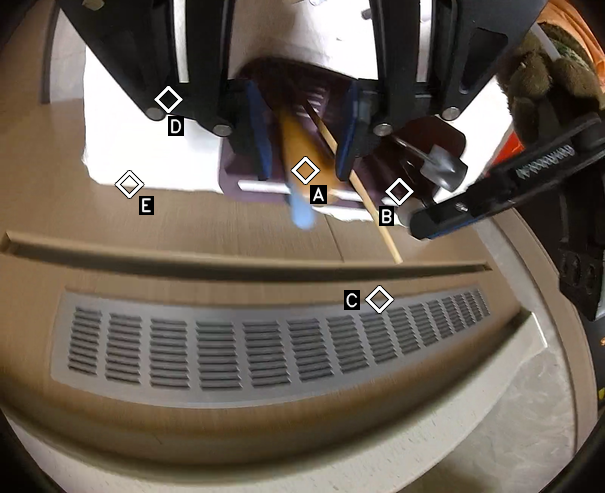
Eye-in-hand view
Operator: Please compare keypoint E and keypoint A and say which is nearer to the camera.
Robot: keypoint A
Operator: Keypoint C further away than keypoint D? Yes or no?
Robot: yes
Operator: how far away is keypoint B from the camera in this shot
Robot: ~19.3 cm
